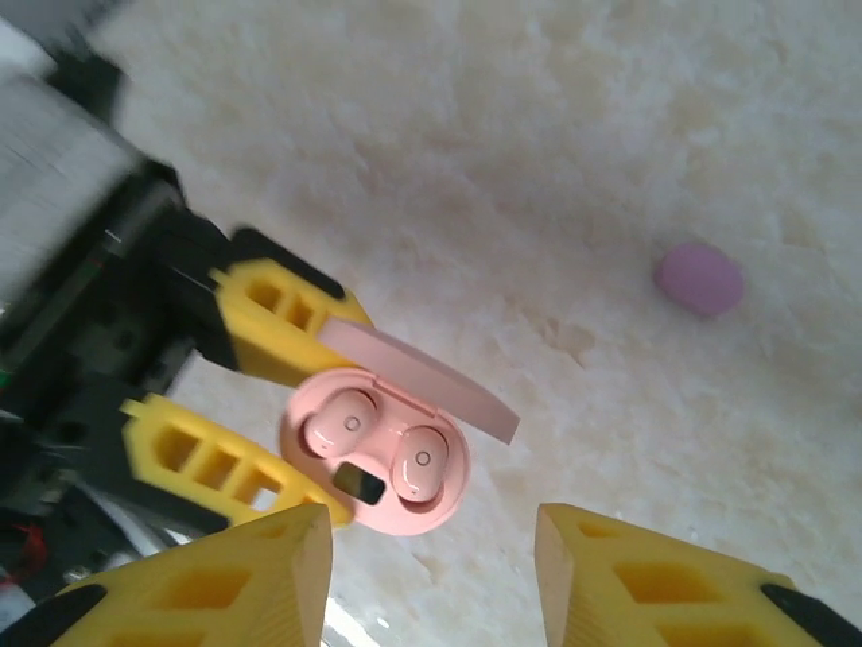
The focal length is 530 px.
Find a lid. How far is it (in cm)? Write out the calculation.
Position in the image: (402, 364)
Opposite edges: (325, 323), (516, 428)
Size in pixels = √((516 − 325)² + (428 − 323)²) = 218 px
Actual size ≈ 5.7 cm
Depth = focal length × actual size / size in pixels = 530 × 5.7 / 218 = 13.9 cm
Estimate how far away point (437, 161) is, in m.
0.440
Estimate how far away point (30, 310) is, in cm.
12.5
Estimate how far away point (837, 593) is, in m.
0.349
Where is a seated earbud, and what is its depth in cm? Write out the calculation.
Position in the image: (423, 450)
Opposite edges: (411, 500), (429, 428)
Size in pixels = √((429 − 411)² + (500 − 428)²) = 74 px
Actual size ≈ 2.1 cm
Depth = focal length × actual size / size in pixels = 530 × 2.1 / 74 = 15.0 cm
